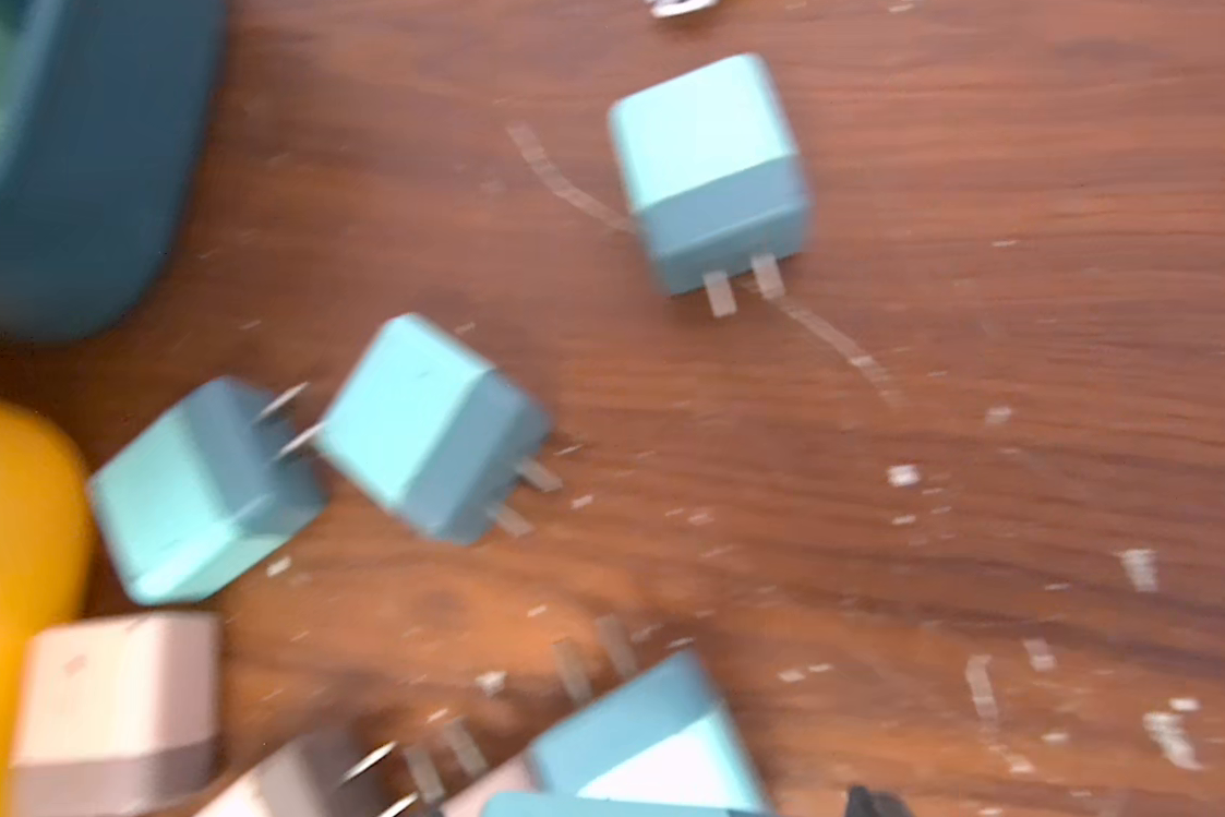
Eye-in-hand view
**Question:** Moving the teal-blue plug at [705, 146] toward the teal plug at [429, 429]: is that a move to the left or to the right in this view? Return JSON.
**Answer:** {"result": "left"}

**Question:** Is the teal plug at [429, 429] too wide for a parallel gripper with a 30 mm stroke? Return JSON.
**Answer:** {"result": true}

**Question:** Is the teal-blue plug at [705, 146] wider than 60 mm across? Return JSON.
**Answer:** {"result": false}

**Question:** To be placed on the teal-blue plug at [705, 146], does the teal plug at [429, 429] have to go down or up in the frame? Return JSON.
**Answer:** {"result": "up"}

